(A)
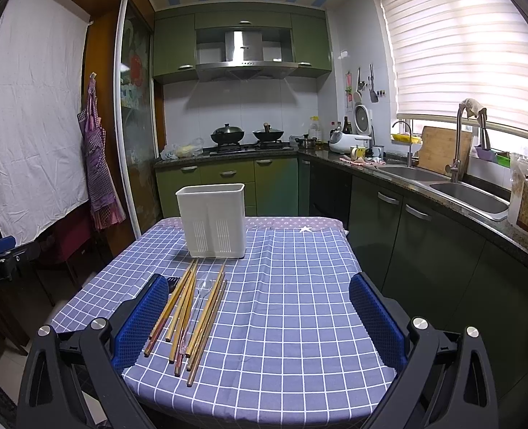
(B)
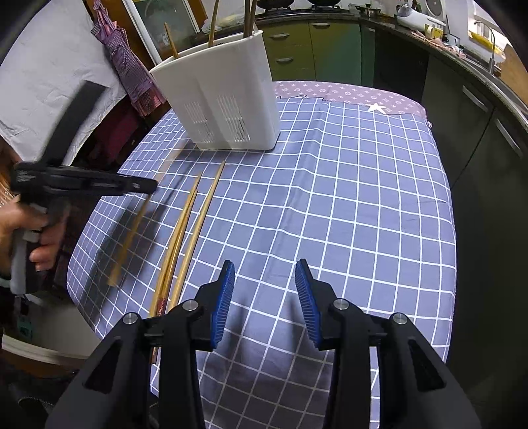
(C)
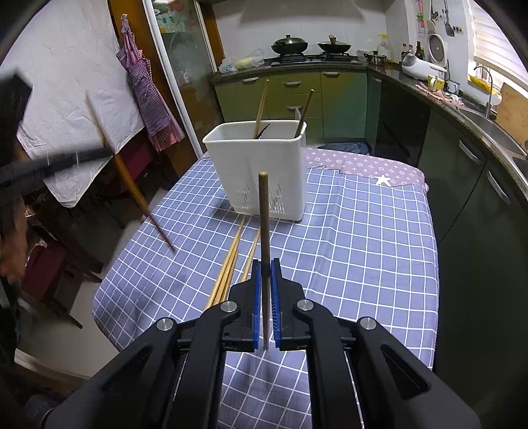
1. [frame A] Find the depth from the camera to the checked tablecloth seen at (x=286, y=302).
about 362 mm
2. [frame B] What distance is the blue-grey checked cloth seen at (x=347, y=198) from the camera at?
about 211 mm
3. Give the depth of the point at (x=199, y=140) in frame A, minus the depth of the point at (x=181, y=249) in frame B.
1807 mm
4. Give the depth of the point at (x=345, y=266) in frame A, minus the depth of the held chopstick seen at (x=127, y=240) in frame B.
186 mm
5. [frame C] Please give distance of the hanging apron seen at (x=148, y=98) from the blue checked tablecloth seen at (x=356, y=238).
about 1297 mm
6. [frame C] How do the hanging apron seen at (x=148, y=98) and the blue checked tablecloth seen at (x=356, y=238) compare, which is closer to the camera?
the blue checked tablecloth
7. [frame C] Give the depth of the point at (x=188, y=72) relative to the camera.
about 1089 mm
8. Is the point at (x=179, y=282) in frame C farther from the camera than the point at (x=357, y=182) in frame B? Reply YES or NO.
YES
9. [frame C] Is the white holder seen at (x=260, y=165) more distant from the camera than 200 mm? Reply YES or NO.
YES
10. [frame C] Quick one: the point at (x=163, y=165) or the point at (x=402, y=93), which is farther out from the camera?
the point at (x=163, y=165)
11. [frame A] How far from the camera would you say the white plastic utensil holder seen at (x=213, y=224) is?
about 469 mm
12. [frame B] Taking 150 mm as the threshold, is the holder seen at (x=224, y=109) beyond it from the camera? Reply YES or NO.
YES
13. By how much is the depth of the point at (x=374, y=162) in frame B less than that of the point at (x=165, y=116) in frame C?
844 mm
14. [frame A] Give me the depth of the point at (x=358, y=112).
about 1631 mm
